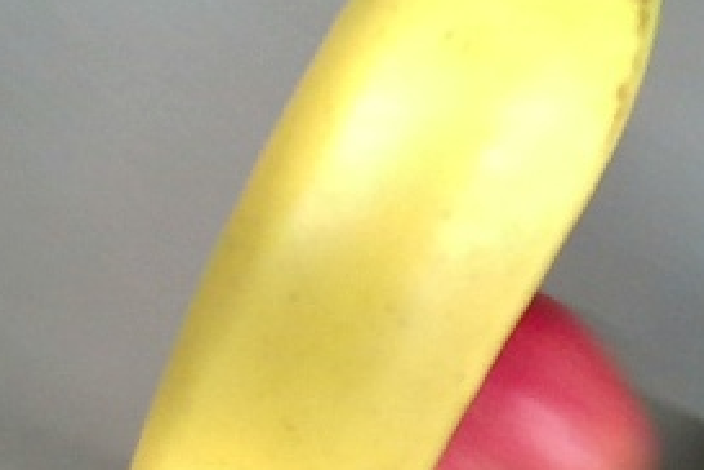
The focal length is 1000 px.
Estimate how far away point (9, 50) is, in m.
0.319
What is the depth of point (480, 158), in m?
0.105
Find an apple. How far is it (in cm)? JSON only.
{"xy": [550, 455], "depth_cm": 26.6}
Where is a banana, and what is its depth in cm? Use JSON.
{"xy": [424, 174], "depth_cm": 10.6}
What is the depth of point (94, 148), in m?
0.325
